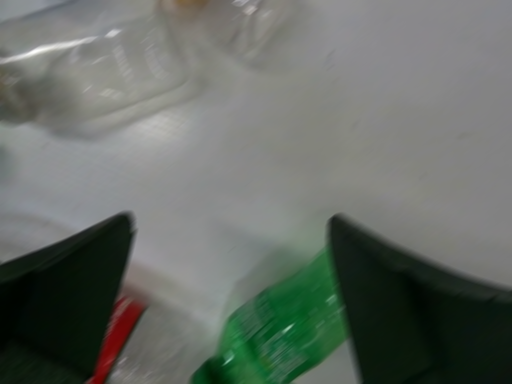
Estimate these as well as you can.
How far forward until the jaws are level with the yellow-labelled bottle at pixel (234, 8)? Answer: 7.2 inches
